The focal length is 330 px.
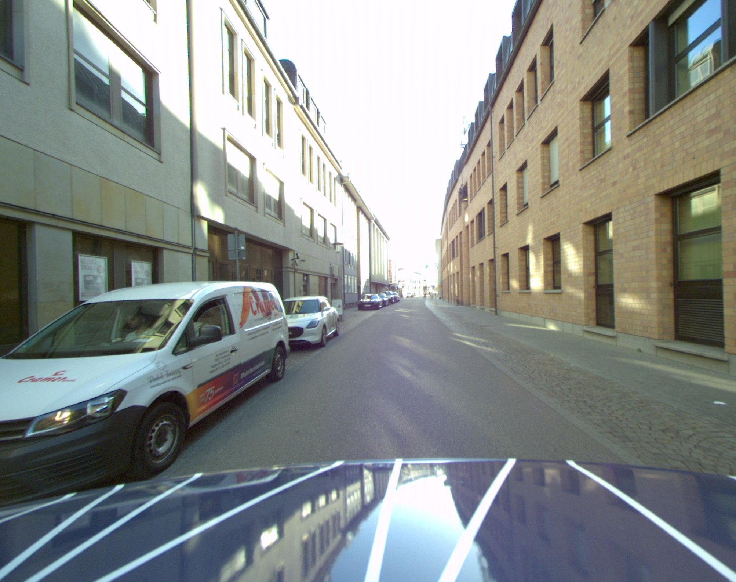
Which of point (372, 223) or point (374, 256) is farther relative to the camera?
point (374, 256)

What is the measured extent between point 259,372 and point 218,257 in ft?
26.9

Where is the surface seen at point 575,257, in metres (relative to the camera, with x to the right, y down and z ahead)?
(6.65, -1.07, 10.00)

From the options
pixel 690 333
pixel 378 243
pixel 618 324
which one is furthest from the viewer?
pixel 378 243

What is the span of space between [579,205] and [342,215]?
22.3 m

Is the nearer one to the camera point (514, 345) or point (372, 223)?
point (514, 345)

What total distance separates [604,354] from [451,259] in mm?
31631

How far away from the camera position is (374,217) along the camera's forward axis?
4512cm

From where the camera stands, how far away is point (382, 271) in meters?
57.2

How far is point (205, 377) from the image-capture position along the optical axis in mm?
3962

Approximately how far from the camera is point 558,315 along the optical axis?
11348mm

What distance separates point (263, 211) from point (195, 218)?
15.3 feet

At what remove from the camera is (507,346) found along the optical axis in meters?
9.55

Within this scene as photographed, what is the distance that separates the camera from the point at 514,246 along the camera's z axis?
16.2 metres

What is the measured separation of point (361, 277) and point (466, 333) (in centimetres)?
2720

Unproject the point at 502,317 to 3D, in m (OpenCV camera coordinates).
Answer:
(7.77, 1.51, 18.32)

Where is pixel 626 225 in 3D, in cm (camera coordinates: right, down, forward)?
(629, -159, 750)

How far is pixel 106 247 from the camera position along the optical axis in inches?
292

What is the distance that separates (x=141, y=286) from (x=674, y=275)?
11881 millimetres

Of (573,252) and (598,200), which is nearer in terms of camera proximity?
(598,200)

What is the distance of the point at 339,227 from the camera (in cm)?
2870

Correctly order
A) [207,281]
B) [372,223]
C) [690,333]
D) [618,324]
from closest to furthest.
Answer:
1. [690,333]
2. [618,324]
3. [207,281]
4. [372,223]

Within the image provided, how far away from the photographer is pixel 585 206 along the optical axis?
367 inches
